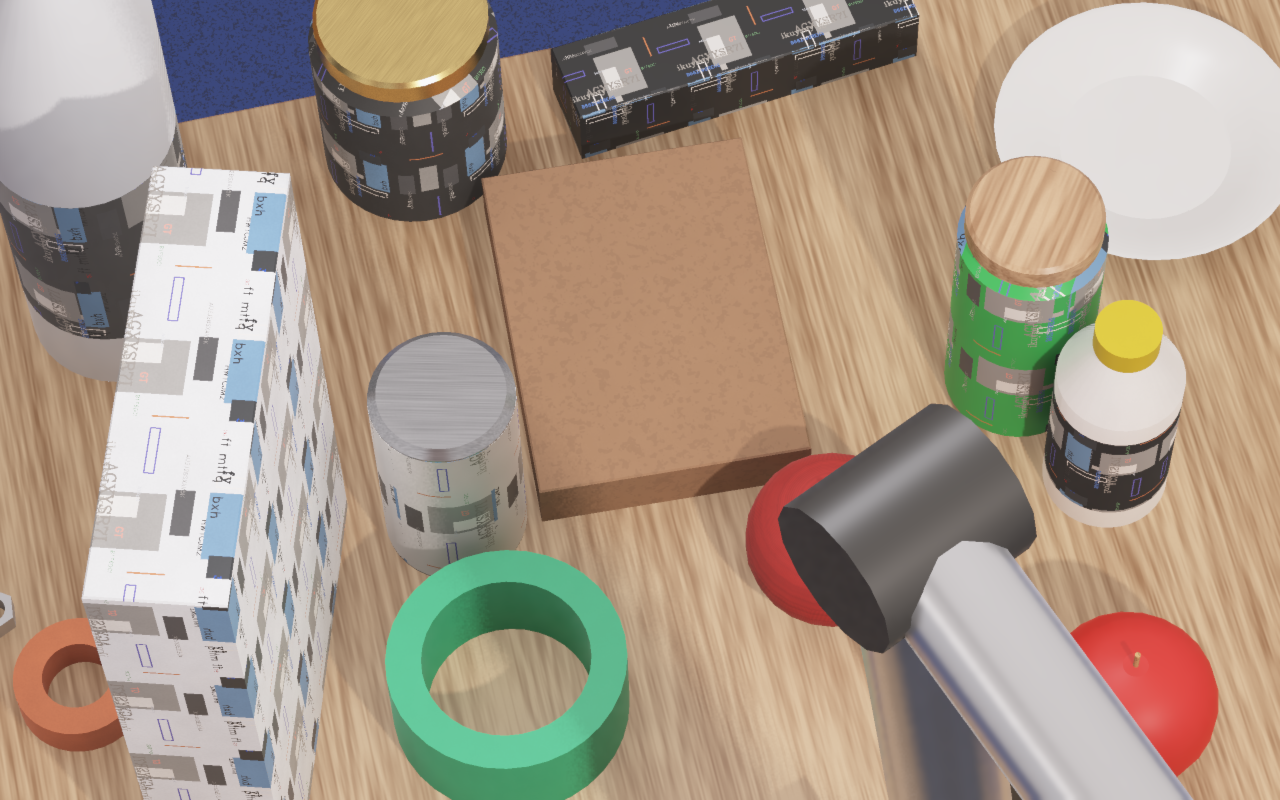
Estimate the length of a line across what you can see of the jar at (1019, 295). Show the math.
True size ≈ 6.6 cm
Endpoints: (952, 287), (1098, 305)
Size in pixels = √((1098 - 952)² + (305 - 287)²) = 147 px
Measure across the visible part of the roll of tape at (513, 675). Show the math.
True size ≈ 10.7 cm
Endpoints: (386, 675), (627, 675)
Size in pixels = 627 - 386 = 241 px
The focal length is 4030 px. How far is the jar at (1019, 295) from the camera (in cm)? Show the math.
Depth = focal length × true size / size in pixels = 4030 × 6.6 / 147 = 180.9 cm
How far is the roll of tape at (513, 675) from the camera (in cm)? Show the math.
Depth = focal length × true size / size in pixels = 4030 × 10.7 / 241 = 178.9 cm
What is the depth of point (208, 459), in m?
1.573
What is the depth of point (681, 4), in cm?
305.4
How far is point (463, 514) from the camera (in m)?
1.810
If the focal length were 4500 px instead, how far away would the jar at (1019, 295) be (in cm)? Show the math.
Depth = focal length × true size / size in pixels = 4500 × 6.6 / 147 = 202.0 cm
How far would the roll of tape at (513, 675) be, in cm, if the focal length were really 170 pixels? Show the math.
Depth = focal length × true size / size in pixels = 170 × 10.7 / 241 = 7.5 cm
